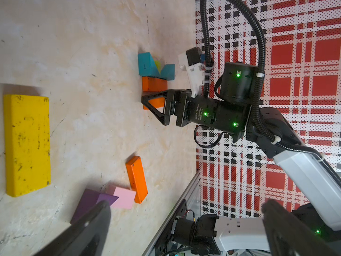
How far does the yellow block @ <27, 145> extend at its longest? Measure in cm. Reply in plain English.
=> Around 8.8 cm long.
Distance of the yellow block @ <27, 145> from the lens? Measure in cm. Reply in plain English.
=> Depth: 15.0 cm.
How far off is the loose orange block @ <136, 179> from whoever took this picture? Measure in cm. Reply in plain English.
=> Maybe 30.4 cm.
